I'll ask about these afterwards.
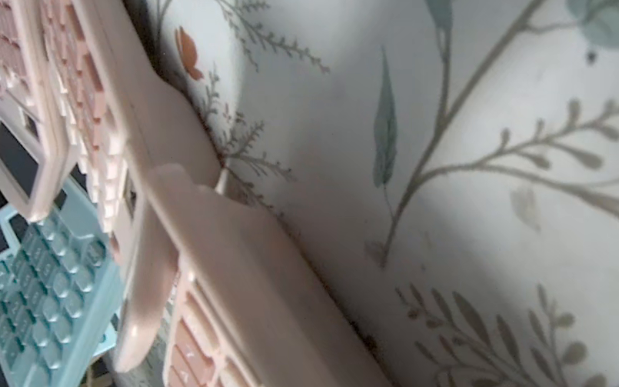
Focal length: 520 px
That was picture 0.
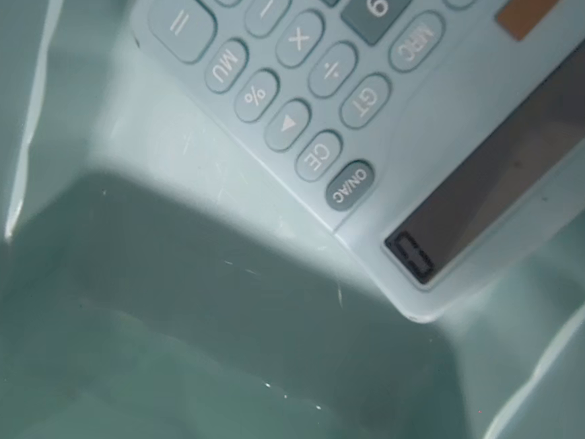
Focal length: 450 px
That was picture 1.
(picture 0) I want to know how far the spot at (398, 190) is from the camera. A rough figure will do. In camera coordinates, the spot at (398, 190) has a depth of 10 cm.
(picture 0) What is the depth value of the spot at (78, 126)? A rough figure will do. The distance from the camera to the spot at (78, 126) comes out to 24 cm.
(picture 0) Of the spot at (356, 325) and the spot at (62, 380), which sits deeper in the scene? Between the spot at (356, 325) and the spot at (62, 380), the more distant from the lens is the spot at (62, 380).
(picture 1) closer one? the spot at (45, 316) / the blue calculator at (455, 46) Of the spot at (45, 316) and the blue calculator at (455, 46), the one in front from the camera's view is the blue calculator at (455, 46).
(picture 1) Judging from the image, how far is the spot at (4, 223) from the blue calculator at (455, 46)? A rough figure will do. Taking depth into account, the spot at (4, 223) and the blue calculator at (455, 46) are 15 cm apart.
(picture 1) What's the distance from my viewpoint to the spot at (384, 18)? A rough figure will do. Relative to the camera, the spot at (384, 18) sits at a depth of 14 cm.
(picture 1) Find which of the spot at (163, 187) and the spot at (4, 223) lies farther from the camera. Between the spot at (163, 187) and the spot at (4, 223), the greater distance from the camera belongs to the spot at (163, 187).
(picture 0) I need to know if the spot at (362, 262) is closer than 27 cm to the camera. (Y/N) Y.
